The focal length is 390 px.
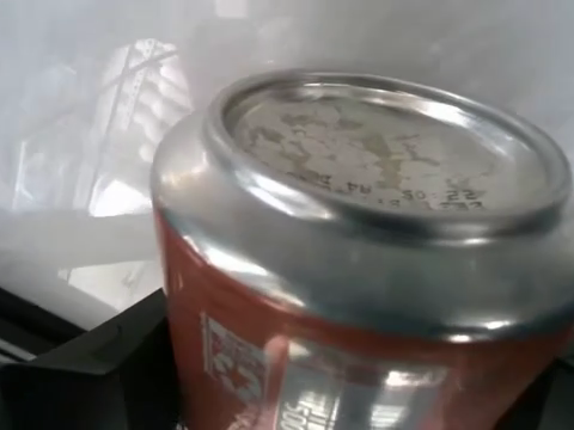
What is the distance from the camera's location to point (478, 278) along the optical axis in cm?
5.7

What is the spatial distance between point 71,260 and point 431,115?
13.1 cm

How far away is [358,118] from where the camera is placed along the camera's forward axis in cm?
8.8

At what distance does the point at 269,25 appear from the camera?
8.7cm

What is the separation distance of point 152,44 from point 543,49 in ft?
0.28

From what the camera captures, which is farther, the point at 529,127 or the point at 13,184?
the point at 13,184

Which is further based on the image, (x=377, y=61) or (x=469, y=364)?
(x=377, y=61)

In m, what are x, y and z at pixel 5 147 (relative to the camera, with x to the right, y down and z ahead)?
(-0.088, -0.021, 0.116)

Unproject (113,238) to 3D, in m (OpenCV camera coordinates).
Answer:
(-0.060, 0.008, 0.131)

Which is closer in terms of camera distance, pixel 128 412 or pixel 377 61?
pixel 128 412

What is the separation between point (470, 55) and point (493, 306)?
0.182ft

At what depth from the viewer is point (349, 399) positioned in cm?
5.7

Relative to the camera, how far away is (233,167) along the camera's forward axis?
61mm

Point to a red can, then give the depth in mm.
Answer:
(365, 298), 53 mm

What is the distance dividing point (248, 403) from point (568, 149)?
0.09 m

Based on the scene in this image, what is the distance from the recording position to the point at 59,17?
9.3 centimetres

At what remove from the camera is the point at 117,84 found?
10.0 cm

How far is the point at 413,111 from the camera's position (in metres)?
0.09
